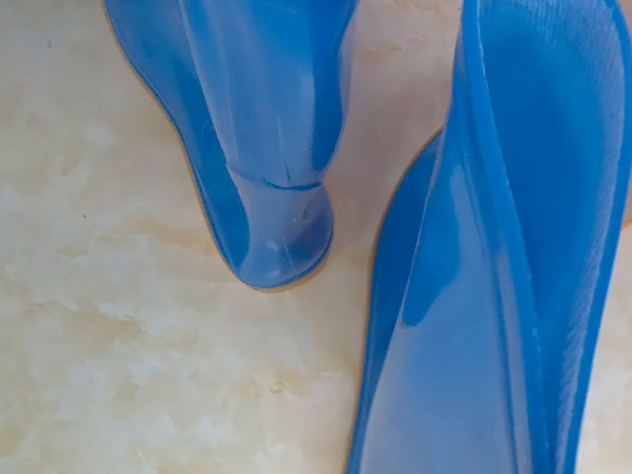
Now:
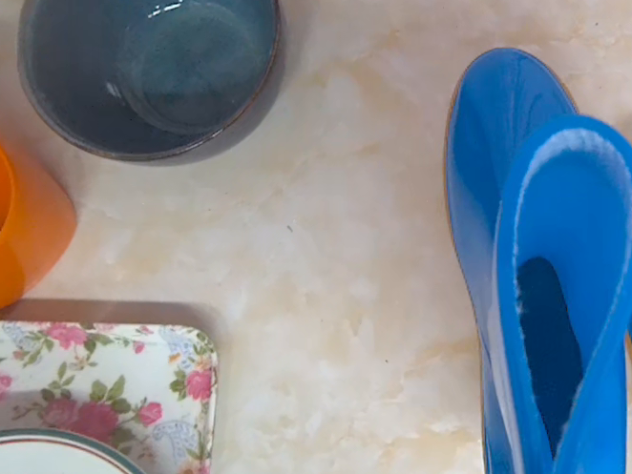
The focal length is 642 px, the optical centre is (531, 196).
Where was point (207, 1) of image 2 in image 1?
out of view
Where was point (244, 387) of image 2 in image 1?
out of view
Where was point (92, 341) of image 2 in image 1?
out of view
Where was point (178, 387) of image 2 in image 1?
out of view
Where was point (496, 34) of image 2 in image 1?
out of view
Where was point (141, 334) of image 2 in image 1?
out of view
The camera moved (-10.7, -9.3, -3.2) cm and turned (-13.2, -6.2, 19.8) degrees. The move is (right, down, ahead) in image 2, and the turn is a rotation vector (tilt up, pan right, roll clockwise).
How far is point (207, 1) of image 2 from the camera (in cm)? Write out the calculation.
Same point in image 1: out of view, so can't triangulate
Estimated depth ≈ 41.2 cm
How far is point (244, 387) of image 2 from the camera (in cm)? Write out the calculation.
Same point in image 1: out of view, so can't triangulate
Estimated depth ≈ 39.1 cm
